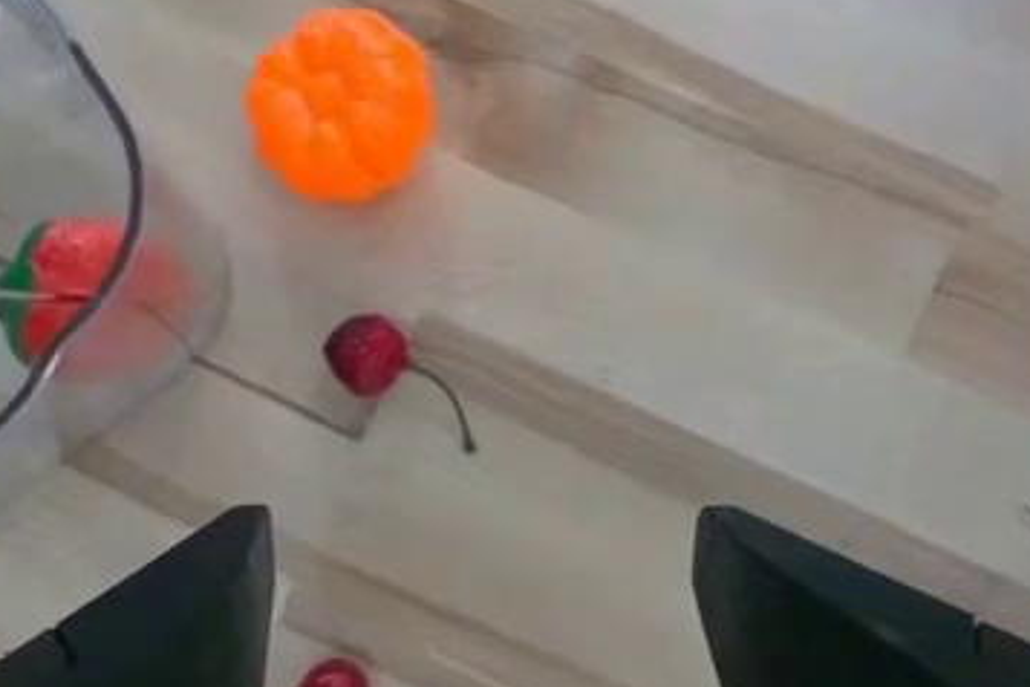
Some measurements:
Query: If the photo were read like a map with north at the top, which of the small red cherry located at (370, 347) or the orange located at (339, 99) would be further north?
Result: the orange
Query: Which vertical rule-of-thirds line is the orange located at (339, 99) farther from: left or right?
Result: right
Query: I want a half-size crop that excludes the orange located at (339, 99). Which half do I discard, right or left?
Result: left
